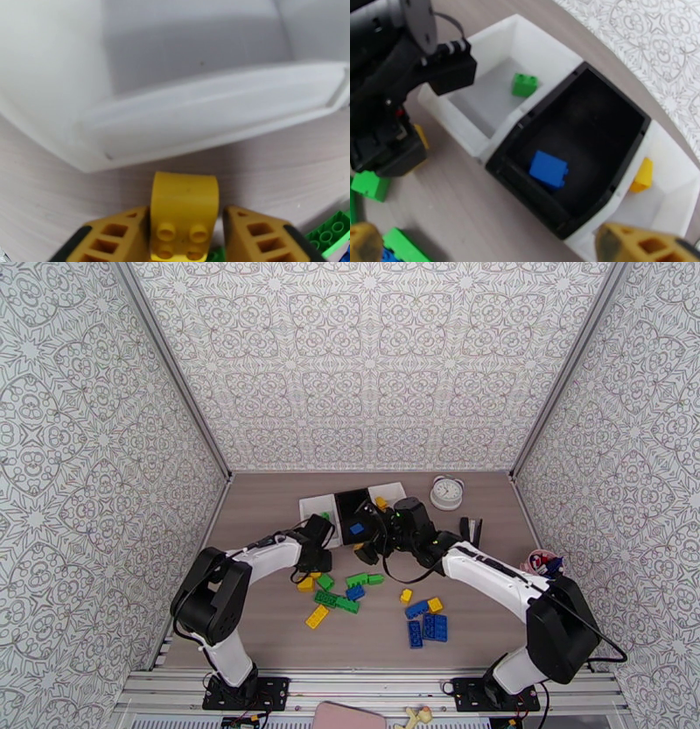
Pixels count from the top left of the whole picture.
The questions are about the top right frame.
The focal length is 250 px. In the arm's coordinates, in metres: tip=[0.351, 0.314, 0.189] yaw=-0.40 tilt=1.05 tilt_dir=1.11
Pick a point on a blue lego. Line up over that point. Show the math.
Blue lego: pixel (548, 168)
Spot straight below the gripper: (479, 254)
Offset right in the picture ~ 0.075 m
Offset up in the picture ~ 0.092 m
Picture right, in the arm's axes = (cos(yaw), sin(yaw)) = (cos(-0.40), sin(-0.40)) = (0.921, -0.389)
Picture up, in the arm's axes = (-sin(yaw), cos(yaw)) = (0.389, 0.921)
Move = offset right * picture right + offset up * picture up = 0.075 * (0.921, -0.389) + 0.092 * (0.389, 0.921) = (0.105, 0.056) m
Target = tip + move = (0.351, 0.314) + (0.105, 0.056) = (0.456, 0.370) m
Length of the move = sqrt(0.105**2 + 0.056**2) = 0.119 m
Already lined up (within 0.02 m)? 0.119 >= 0.02, so no
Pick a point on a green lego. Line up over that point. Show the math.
Green lego: pixel (525, 84)
Spot straight below the gripper: (479, 254)
Offset right in the picture ~ 0.058 m
Offset up in the picture ~ 0.215 m
Picture right, in the arm's axes = (cos(yaw), sin(yaw)) = (cos(-0.40), sin(-0.40)) = (0.921, -0.389)
Picture up, in the arm's axes = (-sin(yaw), cos(yaw)) = (0.389, 0.921)
Move = offset right * picture right + offset up * picture up = 0.058 * (0.921, -0.389) + 0.215 * (0.389, 0.921) = (0.137, 0.175) m
Target = tip + move = (0.351, 0.314) + (0.137, 0.175) = (0.488, 0.489) m
Length of the move = sqrt(0.137**2 + 0.175**2) = 0.222 m
Already lined up (within 0.02 m)? 0.222 >= 0.02, so no
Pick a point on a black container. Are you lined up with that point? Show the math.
Black container: pixel (616, 116)
Spot straight below the gripper: (479, 254)
Offset right in the picture ~ 0.177 m
Offset up in the picture ~ 0.156 m
Picture right, in the arm's axes = (cos(yaw), sin(yaw)) = (cos(-0.40), sin(-0.40)) = (0.921, -0.389)
Picture up, in the arm's axes = (-sin(yaw), cos(yaw)) = (0.389, 0.921)
Move = offset right * picture right + offset up * picture up = 0.177 * (0.921, -0.389) + 0.156 * (0.389, 0.921) = (0.224, 0.075) m
Target = tip + move = (0.351, 0.314) + (0.224, 0.075) = (0.575, 0.389) m
Length of the move = sqrt(0.224**2 + 0.075**2) = 0.236 m
Lined up (within 0.02 m)? 0.236 >= 0.02, so no
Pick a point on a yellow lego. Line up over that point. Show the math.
Yellow lego: pixel (643, 175)
Spot straight below the gripper: (479, 254)
Offset right in the picture ~ 0.212 m
Offset up in the picture ~ 0.078 m
Picture right, in the arm's axes = (cos(yaw), sin(yaw)) = (cos(-0.40), sin(-0.40)) = (0.921, -0.389)
Picture up, in the arm's axes = (-sin(yaw), cos(yaw)) = (0.389, 0.921)
Move = offset right * picture right + offset up * picture up = 0.212 * (0.921, -0.389) + 0.078 * (0.389, 0.921) = (0.226, -0.011) m
Target = tip + move = (0.351, 0.314) + (0.226, -0.011) = (0.577, 0.303) m
Length of the move = sqrt(0.226**2 + (-0.011)**2) = 0.226 m
Already lined up (within 0.02 m)? 0.226 >= 0.02, so no
